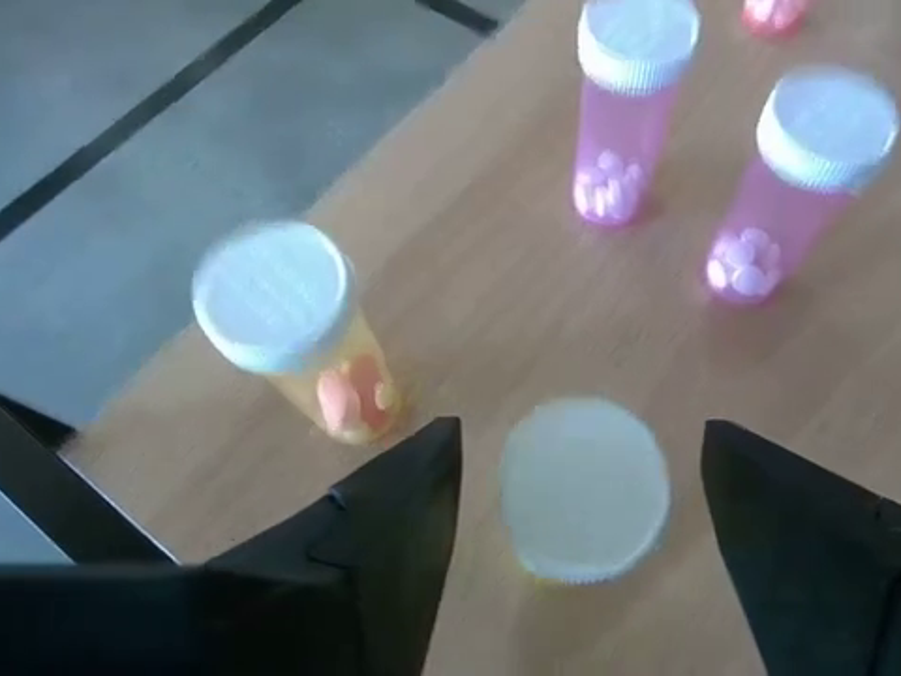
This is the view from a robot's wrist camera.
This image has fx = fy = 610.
- Determine whether the white cap at (274, 280) is narrower than 5 cm. Reply YES or NO.
- YES
- What's the length of the vector from the pink bottle at (828, 122) to the white cap at (274, 280)? Roughly is fine.
- Roughly 11 cm
